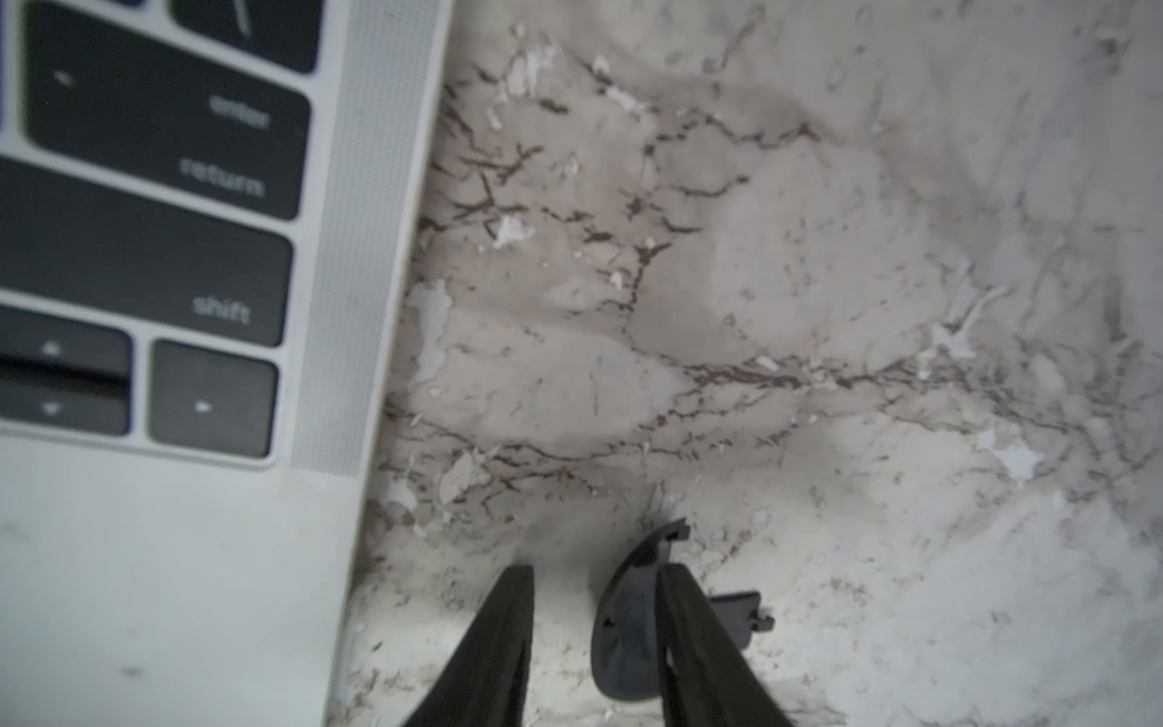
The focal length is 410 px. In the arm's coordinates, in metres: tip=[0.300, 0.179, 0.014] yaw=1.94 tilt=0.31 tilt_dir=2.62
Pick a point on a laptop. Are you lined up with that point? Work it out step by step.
Laptop: pixel (215, 134)
Going straight down, the gripper lands at: (601, 582)
Gap right in the picture: about -0.057 m
Gap up in the picture: about 0.088 m
Picture right, in the arm's axes = (cos(yaw), sin(yaw)) = (cos(1.94), sin(1.94)) = (-0.361, 0.933)
Picture up, in the arm's axes = (-sin(yaw), cos(yaw)) = (-0.933, -0.361)
Move = gap right * picture right + gap up * picture up = -0.057 * (-0.361, 0.933) + 0.088 * (-0.933, -0.361) = (-0.062, -0.085) m
Target = tip + move = (0.300, 0.179) + (-0.062, -0.085) = (0.238, 0.094) m
Distance to move = sqrt((-0.062)^2 + (-0.085)^2) = 0.105 m
Lined up (within 0.02 m)? 0.105 >= 0.02, so no
